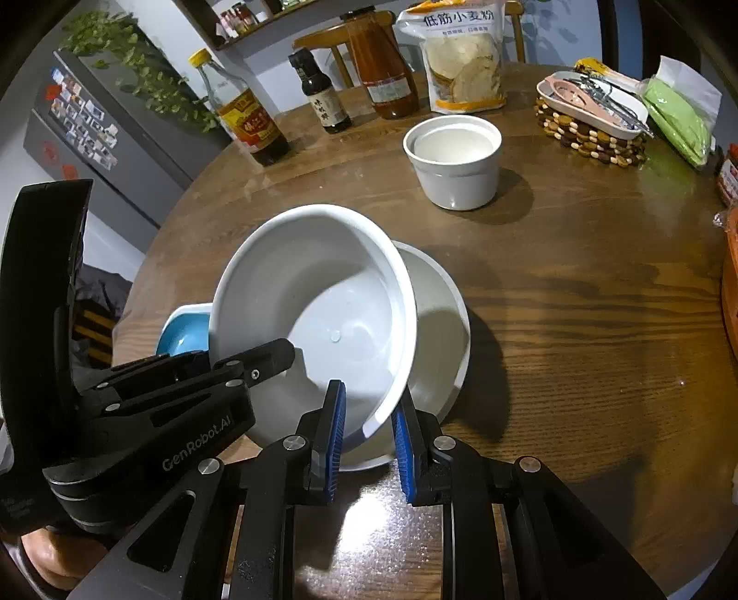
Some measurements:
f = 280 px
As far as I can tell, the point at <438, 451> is 7.7 centimetres from the camera.
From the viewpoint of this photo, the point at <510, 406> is 16.1 centimetres away.
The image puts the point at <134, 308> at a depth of 41.3 centimetres.
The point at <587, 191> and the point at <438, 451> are 28.1 centimetres apart.
